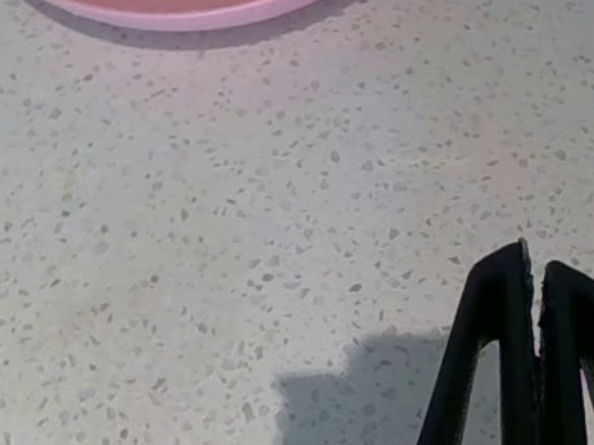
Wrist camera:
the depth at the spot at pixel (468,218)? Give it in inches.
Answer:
Approx. 11.4 inches
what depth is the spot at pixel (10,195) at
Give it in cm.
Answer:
Approx. 31.9 centimeters
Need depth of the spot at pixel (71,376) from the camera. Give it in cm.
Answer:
Approx. 28.2 centimeters
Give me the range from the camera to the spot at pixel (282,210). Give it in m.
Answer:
Approx. 0.300 meters
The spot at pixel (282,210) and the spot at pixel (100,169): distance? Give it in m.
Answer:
Approx. 0.068 meters
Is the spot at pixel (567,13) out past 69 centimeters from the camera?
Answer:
No
